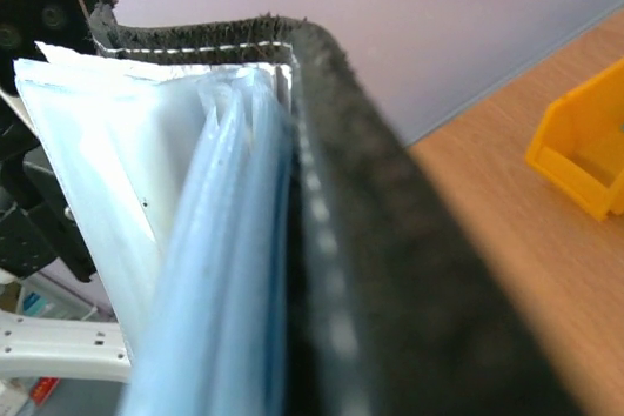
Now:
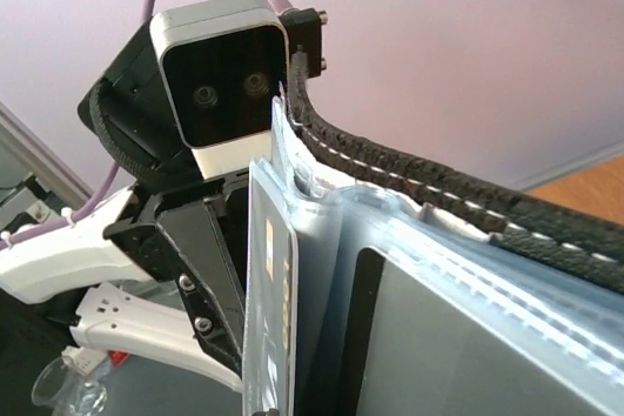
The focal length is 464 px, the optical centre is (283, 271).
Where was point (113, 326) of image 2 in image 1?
[7, 350]
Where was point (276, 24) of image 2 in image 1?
out of view
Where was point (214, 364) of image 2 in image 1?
[121, 365]
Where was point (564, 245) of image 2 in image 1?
moved
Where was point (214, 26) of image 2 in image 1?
out of view
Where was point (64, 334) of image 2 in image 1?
out of view
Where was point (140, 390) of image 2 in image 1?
out of view
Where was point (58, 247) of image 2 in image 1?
out of view
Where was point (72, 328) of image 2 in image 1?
out of view
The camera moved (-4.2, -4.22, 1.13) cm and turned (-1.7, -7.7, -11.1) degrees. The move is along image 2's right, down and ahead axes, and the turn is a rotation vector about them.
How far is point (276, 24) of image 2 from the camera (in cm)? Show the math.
Same point in image 1: out of view, so can't triangulate
Estimated depth ~ 14.3 cm
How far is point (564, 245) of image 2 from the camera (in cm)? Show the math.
Same point in image 1: it moved, so can't triangulate
Estimated depth ~ 5.3 cm
